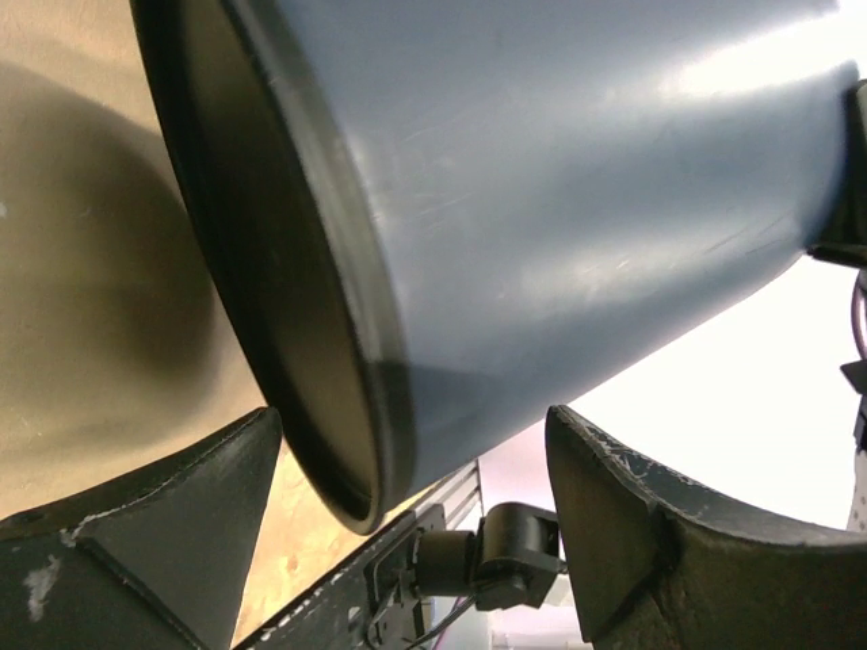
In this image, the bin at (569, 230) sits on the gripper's right.
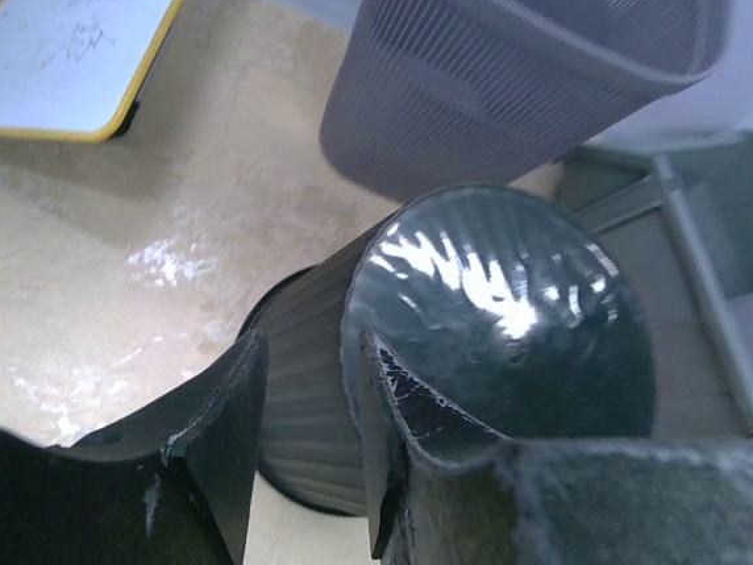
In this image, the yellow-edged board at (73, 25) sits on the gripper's left.
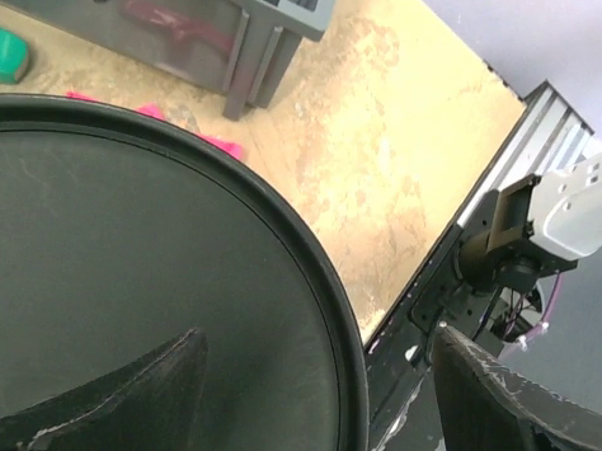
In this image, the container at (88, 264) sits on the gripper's left.
